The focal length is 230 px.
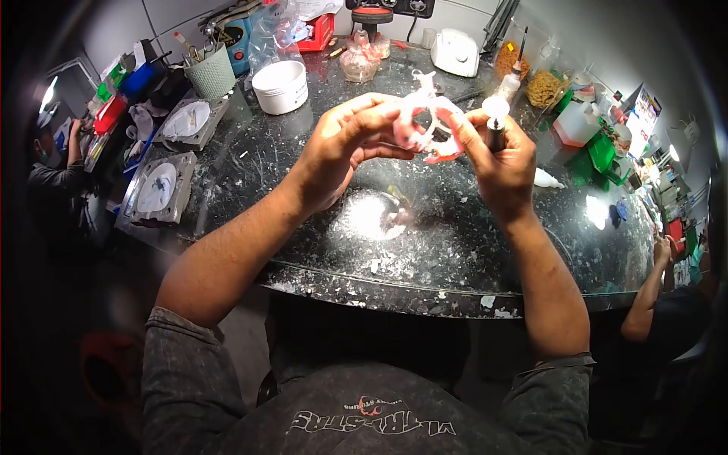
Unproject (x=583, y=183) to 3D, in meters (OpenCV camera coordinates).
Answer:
(0.474, -0.088, 0.350)

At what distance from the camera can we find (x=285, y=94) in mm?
314

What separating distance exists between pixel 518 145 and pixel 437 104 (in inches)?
3.50

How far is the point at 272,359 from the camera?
0.42 meters

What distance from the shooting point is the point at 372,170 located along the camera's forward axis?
1.033ft

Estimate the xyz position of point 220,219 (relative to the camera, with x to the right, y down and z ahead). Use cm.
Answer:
(-20.7, -0.5, 27.4)

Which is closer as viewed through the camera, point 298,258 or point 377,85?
point 298,258

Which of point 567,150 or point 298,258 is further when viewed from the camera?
point 567,150

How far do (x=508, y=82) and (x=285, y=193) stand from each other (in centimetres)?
45.7

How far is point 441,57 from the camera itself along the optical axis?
402 mm

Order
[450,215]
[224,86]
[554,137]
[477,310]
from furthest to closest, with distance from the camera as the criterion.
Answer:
1. [554,137]
2. [224,86]
3. [450,215]
4. [477,310]

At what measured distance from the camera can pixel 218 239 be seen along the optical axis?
0.20 meters

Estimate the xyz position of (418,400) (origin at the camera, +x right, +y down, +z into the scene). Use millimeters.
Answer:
(68, 249, 251)

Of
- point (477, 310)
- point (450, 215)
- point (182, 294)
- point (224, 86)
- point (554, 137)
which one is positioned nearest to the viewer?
point (182, 294)

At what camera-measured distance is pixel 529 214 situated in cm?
20.3

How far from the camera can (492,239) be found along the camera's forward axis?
28.9 centimetres

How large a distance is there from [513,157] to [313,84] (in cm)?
37.6

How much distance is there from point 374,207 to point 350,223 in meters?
0.04

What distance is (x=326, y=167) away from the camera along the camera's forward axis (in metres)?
0.18

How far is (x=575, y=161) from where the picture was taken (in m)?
0.37

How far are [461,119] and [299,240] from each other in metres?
0.23

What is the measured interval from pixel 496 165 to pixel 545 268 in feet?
0.42

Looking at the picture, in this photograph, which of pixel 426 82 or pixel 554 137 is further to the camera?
pixel 554 137
